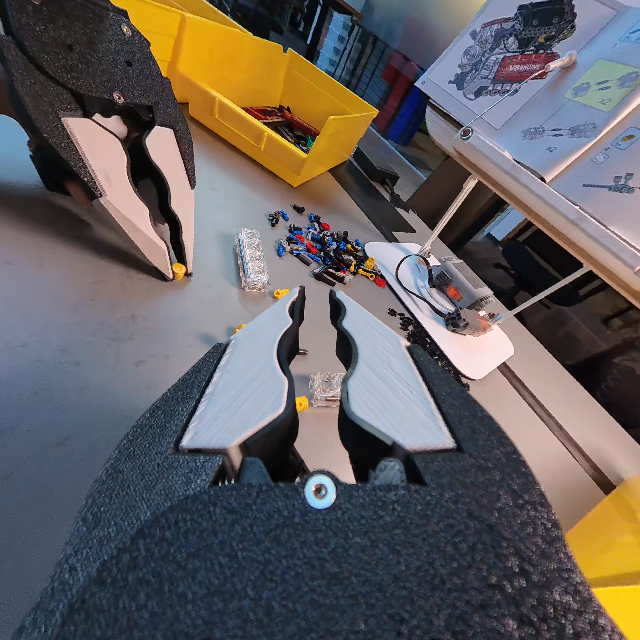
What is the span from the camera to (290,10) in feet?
9.929

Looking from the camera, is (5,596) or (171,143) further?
(171,143)

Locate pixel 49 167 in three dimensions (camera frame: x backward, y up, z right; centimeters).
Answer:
(-16.3, 9.3, -16.5)

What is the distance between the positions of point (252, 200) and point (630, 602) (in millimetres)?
420

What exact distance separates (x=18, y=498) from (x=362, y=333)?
6.26 inches

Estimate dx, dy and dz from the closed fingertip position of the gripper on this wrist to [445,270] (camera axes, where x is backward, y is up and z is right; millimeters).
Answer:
(-210, 53, 170)

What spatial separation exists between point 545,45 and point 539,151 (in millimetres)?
99

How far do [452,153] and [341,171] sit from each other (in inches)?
11.35

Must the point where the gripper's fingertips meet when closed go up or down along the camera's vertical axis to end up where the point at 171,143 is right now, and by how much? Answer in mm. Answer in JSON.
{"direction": "up", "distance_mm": 113}

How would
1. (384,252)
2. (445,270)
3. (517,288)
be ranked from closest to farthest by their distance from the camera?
(445,270), (384,252), (517,288)

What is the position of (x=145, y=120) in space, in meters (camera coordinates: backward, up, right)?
(-0.182, 0.135, -0.118)

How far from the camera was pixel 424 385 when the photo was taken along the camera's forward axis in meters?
0.080

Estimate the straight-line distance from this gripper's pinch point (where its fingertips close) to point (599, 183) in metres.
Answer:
0.256

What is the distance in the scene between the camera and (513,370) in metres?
0.353

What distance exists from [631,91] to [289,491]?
35.8 centimetres

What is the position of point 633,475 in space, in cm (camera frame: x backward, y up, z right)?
(-32.5, -18.8, 37.9)

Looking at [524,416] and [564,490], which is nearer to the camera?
[564,490]

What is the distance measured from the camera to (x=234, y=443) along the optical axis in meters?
0.064

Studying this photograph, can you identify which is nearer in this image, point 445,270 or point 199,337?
point 199,337

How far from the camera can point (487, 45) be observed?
0.262 meters

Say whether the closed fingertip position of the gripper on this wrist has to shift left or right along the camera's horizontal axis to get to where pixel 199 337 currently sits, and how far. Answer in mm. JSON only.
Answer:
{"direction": "left", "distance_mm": 86}

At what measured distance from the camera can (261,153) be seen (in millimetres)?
375

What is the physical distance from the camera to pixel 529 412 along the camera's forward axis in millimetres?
312

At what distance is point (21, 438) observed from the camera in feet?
0.407

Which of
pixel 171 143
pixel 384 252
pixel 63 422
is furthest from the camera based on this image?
pixel 384 252

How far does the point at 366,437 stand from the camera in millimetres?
68

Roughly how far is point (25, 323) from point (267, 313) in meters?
0.149
